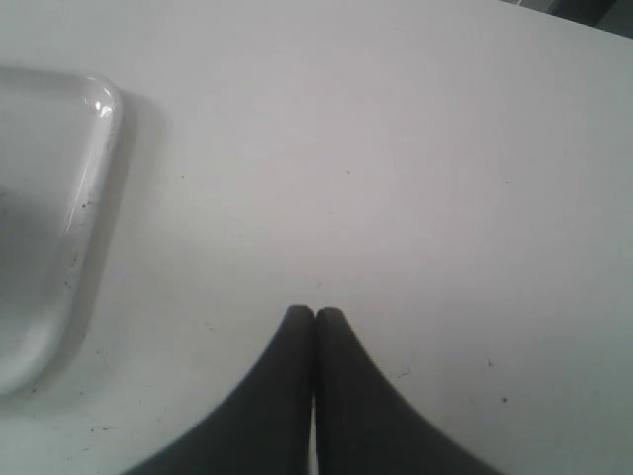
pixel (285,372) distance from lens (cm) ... 8.6
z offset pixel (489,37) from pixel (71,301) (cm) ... 16.5
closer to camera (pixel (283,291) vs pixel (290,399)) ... pixel (290,399)
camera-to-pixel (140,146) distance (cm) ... 29.8
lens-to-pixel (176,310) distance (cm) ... 25.3
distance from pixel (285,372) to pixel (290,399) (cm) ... 0.9
